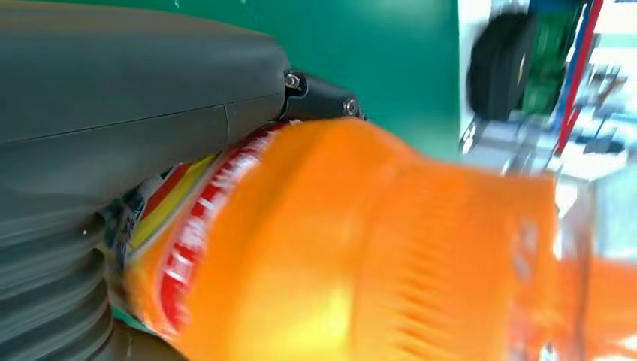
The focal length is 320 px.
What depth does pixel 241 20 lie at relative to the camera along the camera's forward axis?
1.086ft
